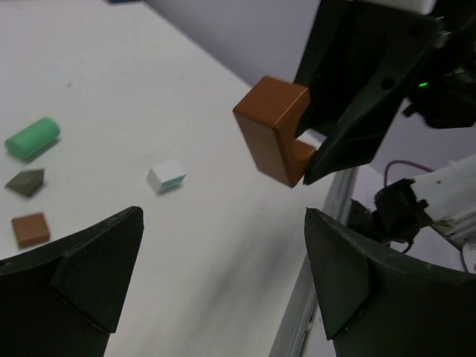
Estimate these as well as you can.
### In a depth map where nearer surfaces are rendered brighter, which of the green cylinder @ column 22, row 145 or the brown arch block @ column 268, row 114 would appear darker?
the green cylinder

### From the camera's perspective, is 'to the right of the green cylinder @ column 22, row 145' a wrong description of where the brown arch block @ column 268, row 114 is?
no

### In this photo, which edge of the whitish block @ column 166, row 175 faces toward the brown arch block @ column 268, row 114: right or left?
right

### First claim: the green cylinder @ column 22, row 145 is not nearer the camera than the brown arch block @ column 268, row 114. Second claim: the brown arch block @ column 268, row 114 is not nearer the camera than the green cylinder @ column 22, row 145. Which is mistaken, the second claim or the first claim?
the second claim

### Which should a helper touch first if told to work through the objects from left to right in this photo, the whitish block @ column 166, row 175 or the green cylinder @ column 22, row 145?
the green cylinder

